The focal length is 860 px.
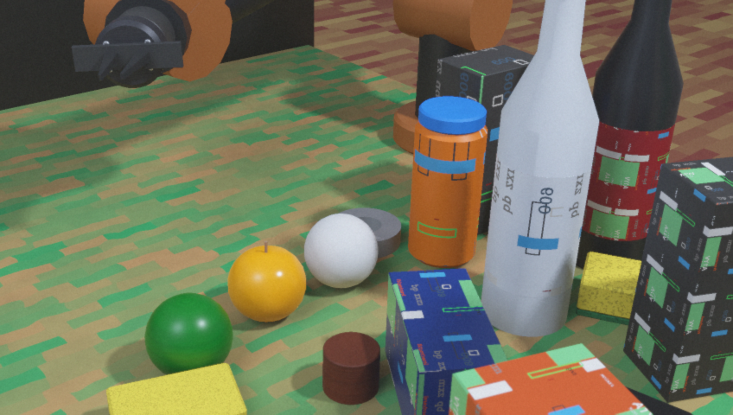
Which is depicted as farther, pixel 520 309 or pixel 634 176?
pixel 634 176

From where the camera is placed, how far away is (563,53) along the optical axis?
25.18 inches

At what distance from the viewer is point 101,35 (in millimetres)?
710

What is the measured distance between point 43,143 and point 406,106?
0.455 meters

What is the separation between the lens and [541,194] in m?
0.670

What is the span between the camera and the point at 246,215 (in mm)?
910

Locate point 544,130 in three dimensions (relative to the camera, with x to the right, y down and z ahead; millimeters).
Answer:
(134, -58, 647)

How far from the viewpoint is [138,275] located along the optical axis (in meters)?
0.801

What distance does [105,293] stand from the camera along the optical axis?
773mm

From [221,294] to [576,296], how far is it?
1.063 feet

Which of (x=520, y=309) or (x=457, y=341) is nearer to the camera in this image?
(x=457, y=341)

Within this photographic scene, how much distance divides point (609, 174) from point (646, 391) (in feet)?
0.665

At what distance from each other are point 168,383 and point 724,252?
1.330ft

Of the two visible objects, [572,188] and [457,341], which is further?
[572,188]

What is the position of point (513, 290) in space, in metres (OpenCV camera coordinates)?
(0.123, 0.069, 0.716)

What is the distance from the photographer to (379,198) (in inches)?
37.55

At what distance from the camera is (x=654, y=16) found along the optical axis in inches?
28.63
